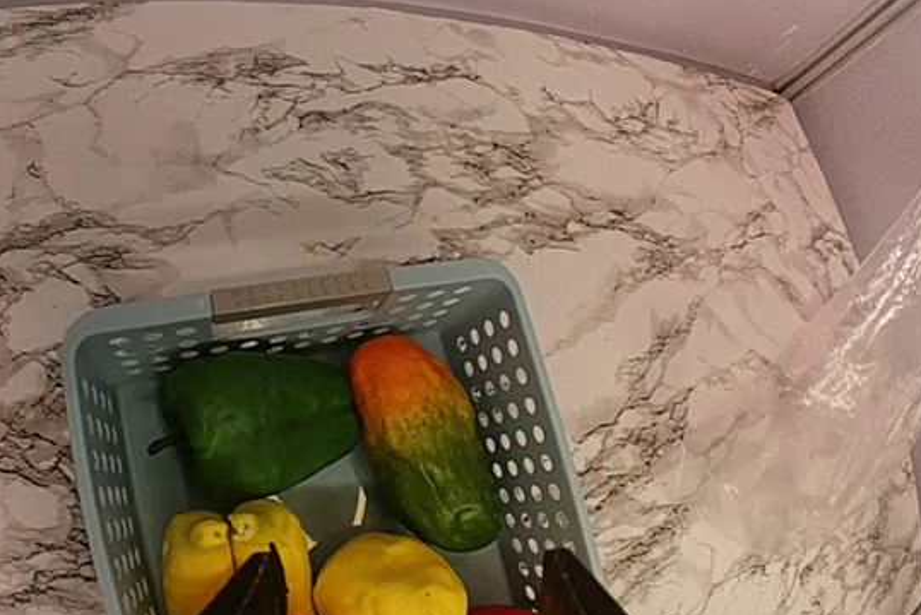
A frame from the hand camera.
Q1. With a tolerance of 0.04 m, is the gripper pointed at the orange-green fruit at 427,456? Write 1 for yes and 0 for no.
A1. 0

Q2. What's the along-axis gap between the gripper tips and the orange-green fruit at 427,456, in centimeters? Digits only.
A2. 14.1

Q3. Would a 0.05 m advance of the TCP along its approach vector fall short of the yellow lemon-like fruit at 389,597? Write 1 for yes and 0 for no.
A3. 1

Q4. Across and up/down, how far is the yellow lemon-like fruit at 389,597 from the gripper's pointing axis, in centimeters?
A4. 0.8 left; 12.9 down

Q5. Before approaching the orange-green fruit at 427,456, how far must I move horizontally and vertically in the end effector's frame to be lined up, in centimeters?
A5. 0.8 right; 9.7 down

